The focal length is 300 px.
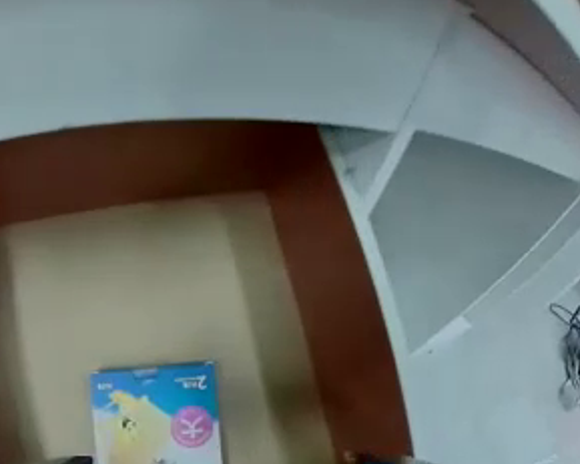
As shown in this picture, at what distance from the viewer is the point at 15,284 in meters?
0.178

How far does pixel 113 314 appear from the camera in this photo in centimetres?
20.3

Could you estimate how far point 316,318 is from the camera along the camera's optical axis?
0.808 feet

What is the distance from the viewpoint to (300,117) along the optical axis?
0.500 feet

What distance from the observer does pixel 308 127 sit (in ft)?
0.771

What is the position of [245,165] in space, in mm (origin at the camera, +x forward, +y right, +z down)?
(262, -36, -57)

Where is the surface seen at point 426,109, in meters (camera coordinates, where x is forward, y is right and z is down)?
(0.166, 0.074, -0.068)

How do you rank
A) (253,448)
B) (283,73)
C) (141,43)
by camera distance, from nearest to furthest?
(141,43) → (283,73) → (253,448)

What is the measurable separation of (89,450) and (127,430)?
1.66 inches

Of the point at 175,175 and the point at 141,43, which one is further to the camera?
the point at 175,175

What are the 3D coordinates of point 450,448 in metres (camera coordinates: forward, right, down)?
(0.407, 0.288, 0.340)

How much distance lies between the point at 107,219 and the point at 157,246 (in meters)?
0.049

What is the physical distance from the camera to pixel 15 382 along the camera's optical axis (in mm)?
149

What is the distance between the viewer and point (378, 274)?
0.646 ft

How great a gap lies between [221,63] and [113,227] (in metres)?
0.182

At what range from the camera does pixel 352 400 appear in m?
0.211

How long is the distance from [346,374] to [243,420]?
92 millimetres

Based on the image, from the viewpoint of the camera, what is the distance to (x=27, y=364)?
15.9 cm

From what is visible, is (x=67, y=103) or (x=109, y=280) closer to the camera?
(x=67, y=103)

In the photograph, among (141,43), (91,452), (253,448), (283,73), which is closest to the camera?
(141,43)

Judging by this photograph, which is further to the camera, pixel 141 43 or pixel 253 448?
pixel 253 448

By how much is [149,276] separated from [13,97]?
173mm

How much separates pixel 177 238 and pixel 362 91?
182mm
